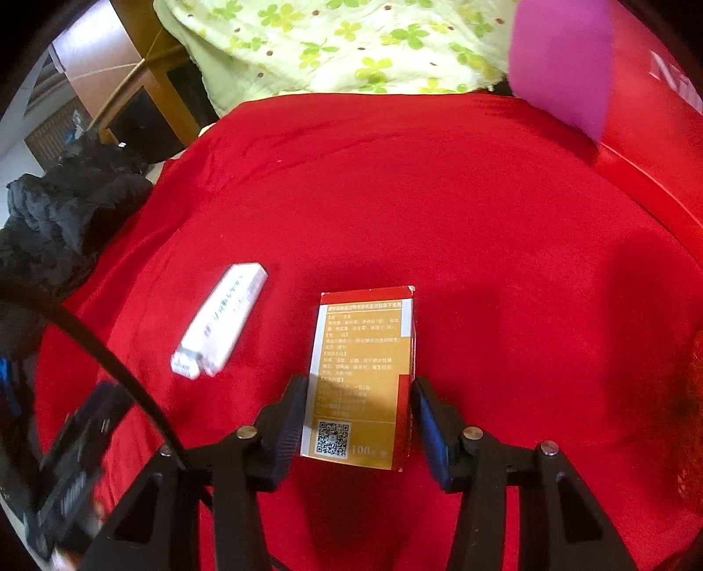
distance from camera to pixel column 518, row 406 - 131 mm.
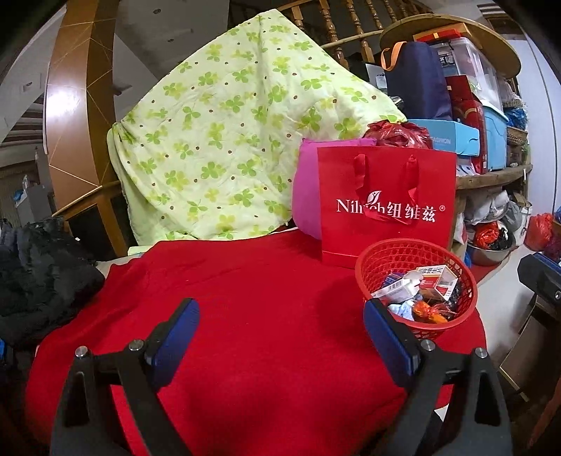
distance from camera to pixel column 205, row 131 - 979 mm.
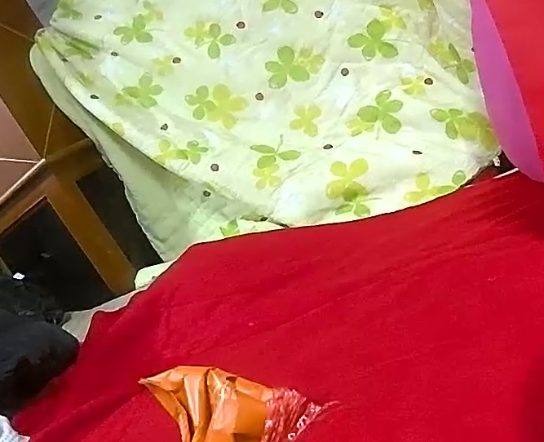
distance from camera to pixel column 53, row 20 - 1217 mm.
